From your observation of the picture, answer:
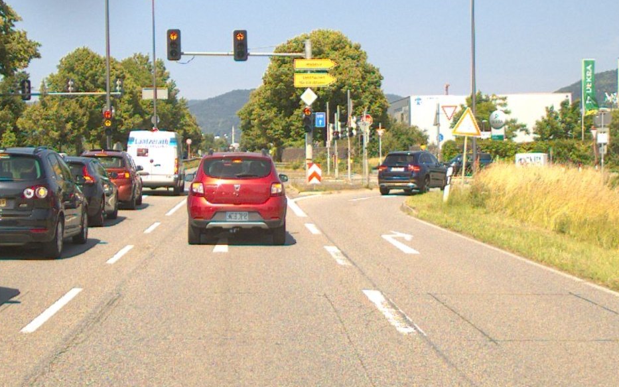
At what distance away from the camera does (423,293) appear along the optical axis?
12.1 meters

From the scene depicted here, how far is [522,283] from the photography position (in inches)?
517

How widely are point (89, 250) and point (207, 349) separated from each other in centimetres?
900

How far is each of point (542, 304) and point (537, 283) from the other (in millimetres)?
1668

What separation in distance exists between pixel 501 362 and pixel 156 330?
3.02 meters

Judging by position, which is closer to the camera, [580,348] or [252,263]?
[580,348]

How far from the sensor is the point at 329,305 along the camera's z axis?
1120 centimetres

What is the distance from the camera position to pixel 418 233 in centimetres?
2136

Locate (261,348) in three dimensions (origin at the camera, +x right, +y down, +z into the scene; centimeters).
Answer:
(-39, 117, 855)

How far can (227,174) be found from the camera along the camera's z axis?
18.1m

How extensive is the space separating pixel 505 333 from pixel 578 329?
0.73 m

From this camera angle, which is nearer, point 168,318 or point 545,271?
point 168,318

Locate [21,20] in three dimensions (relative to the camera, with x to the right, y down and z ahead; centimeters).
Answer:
(-1952, -1118, 7154)

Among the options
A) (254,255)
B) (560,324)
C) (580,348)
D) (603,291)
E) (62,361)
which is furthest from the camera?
(254,255)

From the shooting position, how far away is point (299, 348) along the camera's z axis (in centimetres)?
856

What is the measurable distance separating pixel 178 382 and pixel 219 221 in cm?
1070

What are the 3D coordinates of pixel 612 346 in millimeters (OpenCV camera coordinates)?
(2448, 1175, 8833)

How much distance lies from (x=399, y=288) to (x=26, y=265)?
5.39 metres

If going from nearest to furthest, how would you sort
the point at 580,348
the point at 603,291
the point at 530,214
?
the point at 580,348
the point at 603,291
the point at 530,214

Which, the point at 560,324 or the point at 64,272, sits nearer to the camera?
the point at 560,324

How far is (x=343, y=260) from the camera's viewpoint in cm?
1578

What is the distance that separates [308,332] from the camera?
9378 millimetres

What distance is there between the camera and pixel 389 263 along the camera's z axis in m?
15.4
